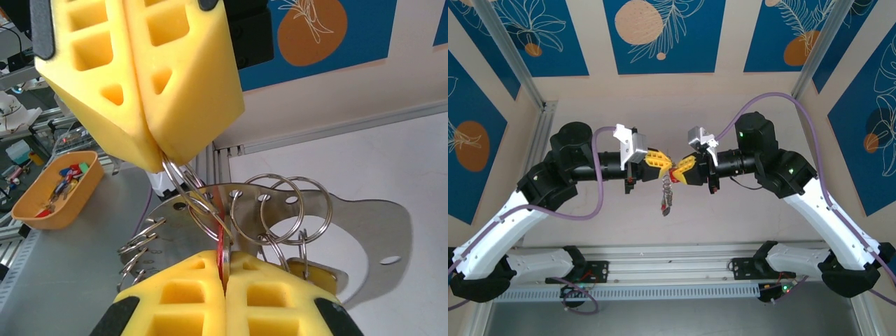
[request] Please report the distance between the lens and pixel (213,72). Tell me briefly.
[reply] Roughly 0.067 m from the viewpoint.
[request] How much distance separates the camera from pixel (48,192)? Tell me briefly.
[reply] 0.787 m.
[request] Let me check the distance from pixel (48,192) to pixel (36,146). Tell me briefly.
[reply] Looks like 0.994 m.
